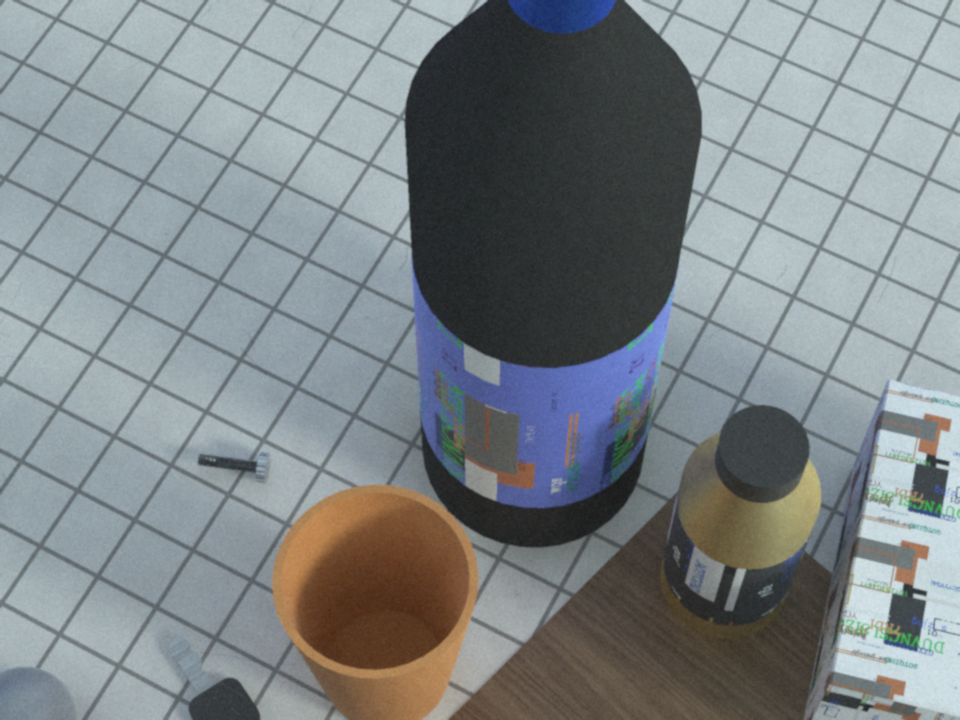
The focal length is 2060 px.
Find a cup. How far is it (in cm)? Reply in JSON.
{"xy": [377, 599], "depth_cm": 77.2}
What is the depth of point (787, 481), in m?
0.675
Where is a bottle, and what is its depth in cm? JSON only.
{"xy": [741, 524], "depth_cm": 69.5}
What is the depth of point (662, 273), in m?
0.638
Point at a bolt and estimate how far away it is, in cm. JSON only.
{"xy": [239, 464], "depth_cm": 80.3}
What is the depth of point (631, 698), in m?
0.769
